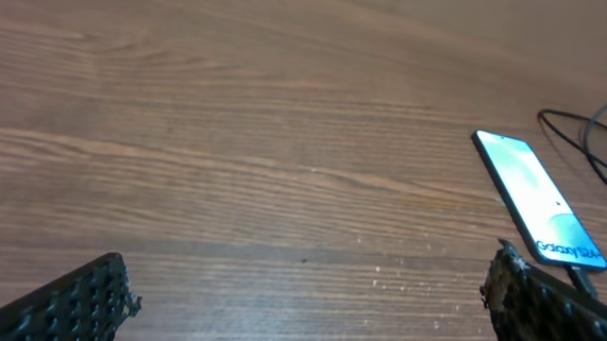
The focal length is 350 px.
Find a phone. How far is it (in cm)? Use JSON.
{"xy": [557, 239], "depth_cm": 30.3}
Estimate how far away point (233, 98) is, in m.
0.31
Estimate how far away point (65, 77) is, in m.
0.26
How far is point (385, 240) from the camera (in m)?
0.25
